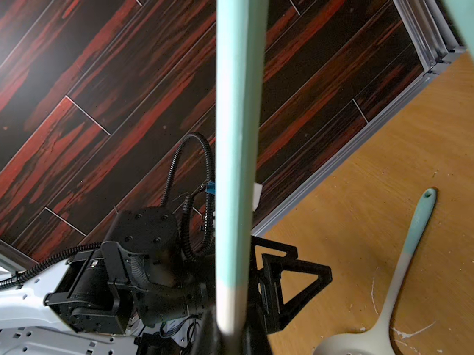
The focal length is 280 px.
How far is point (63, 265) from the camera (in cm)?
33.1
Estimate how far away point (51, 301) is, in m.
0.30
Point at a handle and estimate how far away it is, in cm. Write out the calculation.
Location: (426, 202)
Edges: (380, 328), (432, 188)
Apparent size = sqrt((432 - 380)**2 + (328 - 188)**2) = 149 px
Actual size ~ 21.2 cm
Depth = focal length * actual size / apparent size = 280 * 21.2 / 149 = 39.8 cm
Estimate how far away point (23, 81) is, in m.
0.55
